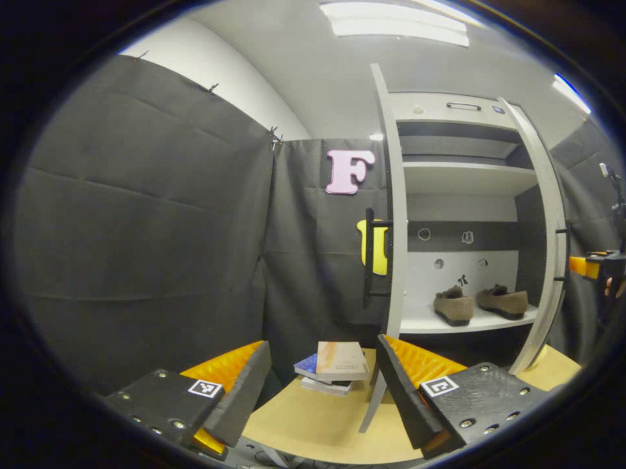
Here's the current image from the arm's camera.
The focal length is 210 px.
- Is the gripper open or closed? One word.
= Open
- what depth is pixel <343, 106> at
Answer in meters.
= 2.12
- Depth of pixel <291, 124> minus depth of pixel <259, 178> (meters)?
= 1.03
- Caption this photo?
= Robot gripper facing an open shoe cabinet
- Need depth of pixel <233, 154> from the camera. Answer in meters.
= 0.98
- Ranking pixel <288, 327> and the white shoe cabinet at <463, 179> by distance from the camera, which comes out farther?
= pixel <288, 327>
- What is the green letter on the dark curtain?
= It's an F, but it's pink.
